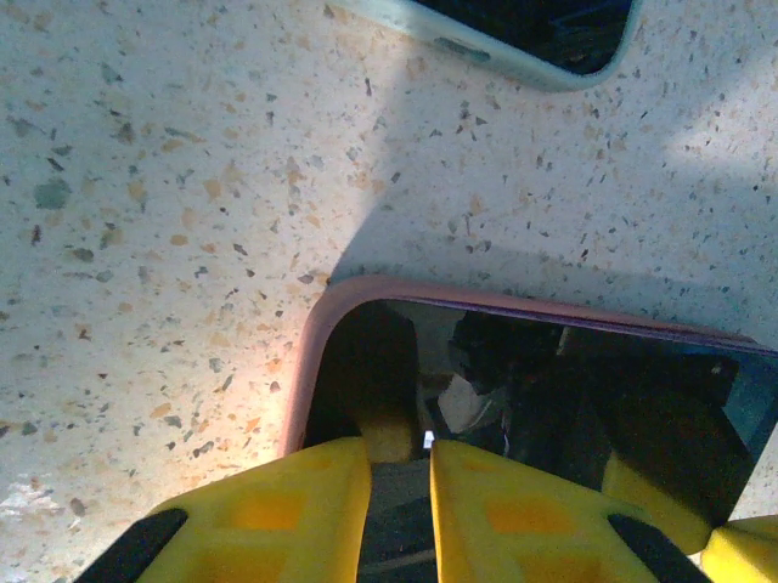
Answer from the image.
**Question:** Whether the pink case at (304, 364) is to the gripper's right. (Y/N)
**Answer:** N.

